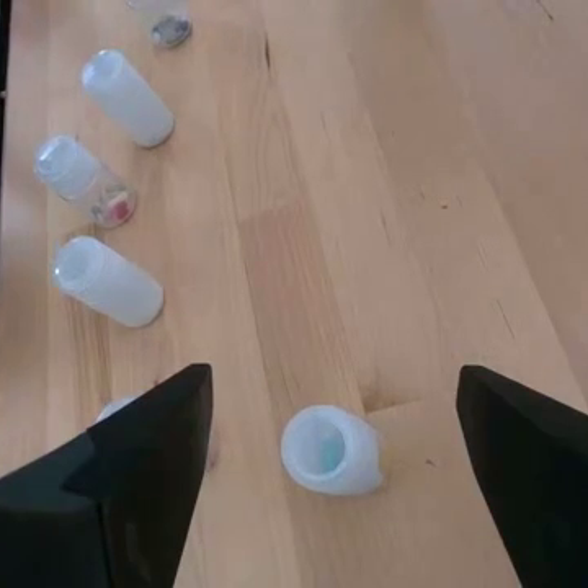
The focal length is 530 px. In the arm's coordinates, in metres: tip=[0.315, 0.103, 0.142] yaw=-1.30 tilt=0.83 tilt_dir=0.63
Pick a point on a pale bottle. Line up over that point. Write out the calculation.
Pale bottle: pixel (330, 449)
Spot straight below the gripper: (438, 459)
Offset right in the image ≈ -0.034 m
Offset up in the image ≈ -0.001 m
Image right, in the arm's axes = (cos(yaw), sin(yaw)) = (cos(-1.30), sin(-1.30)) = (0.267, -0.964)
Image up, in the arm's axes = (-sin(yaw), cos(yaw)) = (0.964, 0.267)
Move = offset right × image right + offset up × image up = -0.034 × (0.267, -0.964) + (-0.001) × (0.964, 0.267) = (-0.010, 0.033) m
Target = tip + move = (0.315, 0.103) + (-0.010, 0.033) = (0.305, 0.136) m
Distance to move = √((-0.010)² + 0.033²) = 0.034 m
Lined up before moving (within 0.02 m)? 0.034 ≥ 0.02, so no
